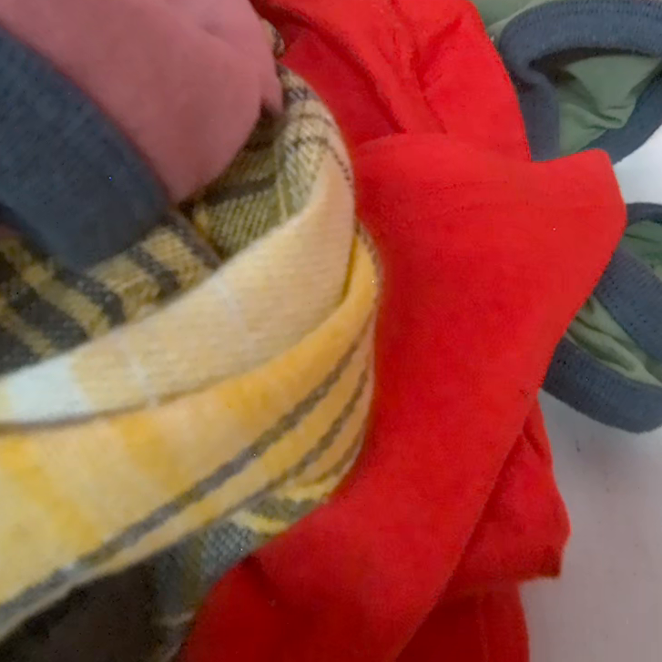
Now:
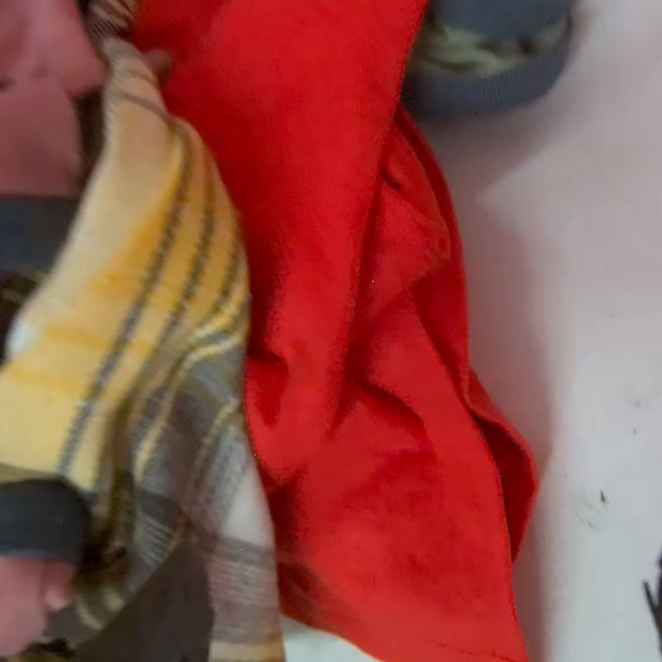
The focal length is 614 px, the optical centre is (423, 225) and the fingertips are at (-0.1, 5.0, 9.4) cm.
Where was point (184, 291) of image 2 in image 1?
[302, 459]
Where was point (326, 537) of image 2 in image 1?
out of view
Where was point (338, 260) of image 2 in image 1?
[453, 499]
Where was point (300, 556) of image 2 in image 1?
out of view
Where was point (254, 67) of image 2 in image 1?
[418, 213]
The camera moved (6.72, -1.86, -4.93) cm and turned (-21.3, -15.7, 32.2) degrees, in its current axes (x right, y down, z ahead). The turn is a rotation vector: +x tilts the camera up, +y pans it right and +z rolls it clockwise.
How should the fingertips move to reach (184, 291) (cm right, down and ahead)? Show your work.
Same point in image 1: (302, 459)
Lens distortion: small
With the camera's turn undone = (302, 459) rotated by (21.3, 15.7, -32.2) degrees = (541, 211)
Disparity in x = 541 - 184 = 357 px
Pixels from centre = 541 - 423 = 118 px
Depth = (focal length * move right - pixels from centre * move ahead) / disparity = (614 * 6.72 - 118 * (-4.93)) / 357 = (4126.08 - (-581.74)) / 357 = 4707.82 / 357 = 13.2 cm
Right of the camera = (x - centre x) * depth / focal length = (184 - 423) * 13.2 / 614 = -5.1 cm
Down from the camera = (y - centre y) * depth / focal length = (291 - 225) * 13.2 / 614 = 1.4 cm
Offset = (right, down, depth) - fingertips = (-5.1, 1.4, 13.2) - (-0.1, 5.0, 9.4) = (-5.0, -3.6, 3.8) cm
Would closing now pinch that exact spot? no
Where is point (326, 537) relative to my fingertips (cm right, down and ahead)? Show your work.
Same point in image 1: out of view, so can't triangulate
Estimated depth ≈ 16.9 cm
Right of the camera ≈ -2.6 cm
Down from the camera ≈ 8.0 cm
Offset = (right, down, depth) - fingertips = (-2.6, 8.0, 16.9) - (-0.1, 5.0, 9.4) = (-2.5, 3.0, 7.5) cm
Would closing now pinch that exact spot? no
